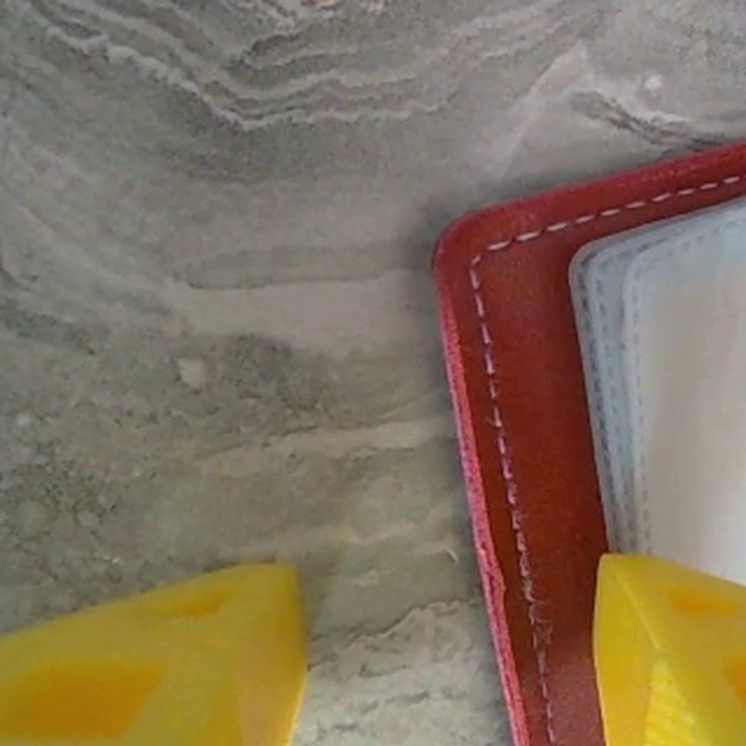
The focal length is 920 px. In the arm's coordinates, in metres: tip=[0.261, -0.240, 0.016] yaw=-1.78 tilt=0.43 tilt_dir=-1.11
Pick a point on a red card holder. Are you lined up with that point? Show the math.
Red card holder: pixel (516, 371)
Spot straight below the gripper: (430, 584)
Gap right in the image ≈ 0.007 m
Gap up in the image ≈ 0.024 m
Image right, in the arm's axes = (cos(yaw), sin(yaw)) = (cos(-1.78), sin(-1.78)) = (-0.208, -0.978)
Image up, in the arm's axes = (-sin(yaw), cos(yaw)) = (0.978, -0.208)
Move = gap right × image right + gap up × image up = 0.007 × (-0.208, -0.978) + 0.024 × (0.978, -0.208) = (0.022, -0.012) m
Goal = tip + move = (0.261, -0.240) + (0.022, -0.012) = (0.283, -0.252) m
Distance to move = √(0.022² + (-0.012)²) = 0.025 m
Lined up (within 0.02 m)? 0.025 ≥ 0.02, so no
